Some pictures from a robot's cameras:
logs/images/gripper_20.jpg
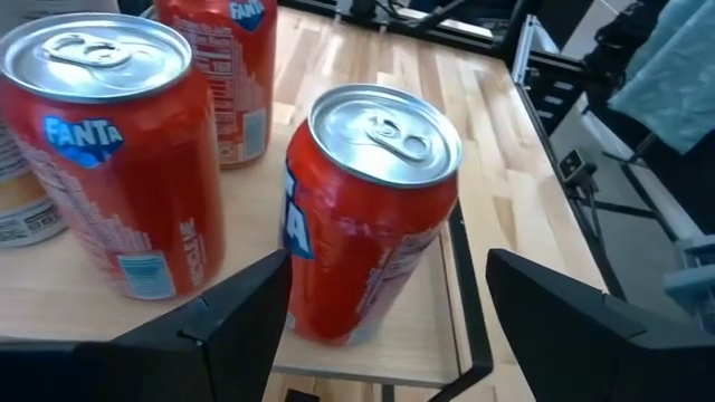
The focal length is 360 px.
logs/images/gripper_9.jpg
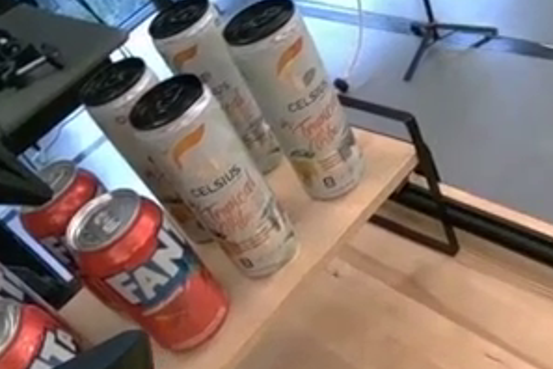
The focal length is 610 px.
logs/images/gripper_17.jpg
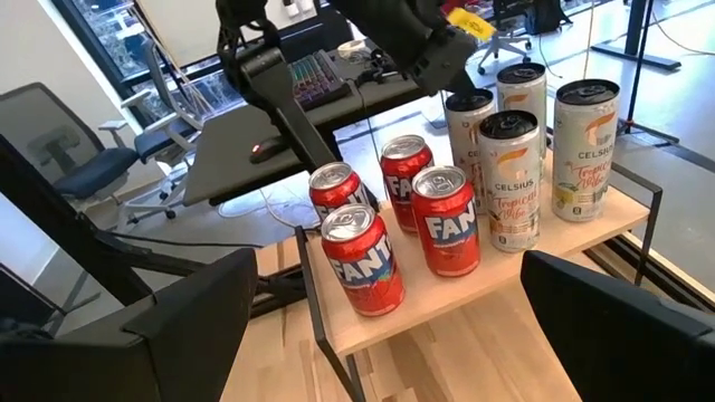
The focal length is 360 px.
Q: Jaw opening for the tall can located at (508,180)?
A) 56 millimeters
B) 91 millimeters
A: A) 56 millimeters
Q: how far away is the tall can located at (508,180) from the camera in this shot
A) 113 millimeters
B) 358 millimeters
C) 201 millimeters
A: B) 358 millimeters
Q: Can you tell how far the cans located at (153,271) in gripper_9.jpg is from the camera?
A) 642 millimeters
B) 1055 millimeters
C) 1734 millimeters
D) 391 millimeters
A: D) 391 millimeters
